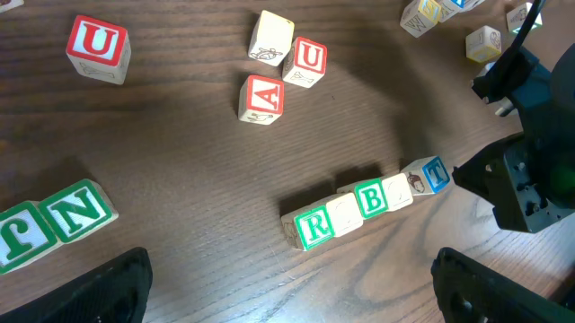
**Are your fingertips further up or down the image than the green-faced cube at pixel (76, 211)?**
Down

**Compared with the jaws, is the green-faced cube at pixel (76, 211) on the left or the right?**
Left

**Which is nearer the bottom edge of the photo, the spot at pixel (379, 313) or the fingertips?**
The spot at pixel (379, 313)

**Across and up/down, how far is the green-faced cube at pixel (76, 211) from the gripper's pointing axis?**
Left: 12.7cm, down: 3.1cm

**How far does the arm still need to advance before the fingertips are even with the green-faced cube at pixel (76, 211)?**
7.1cm

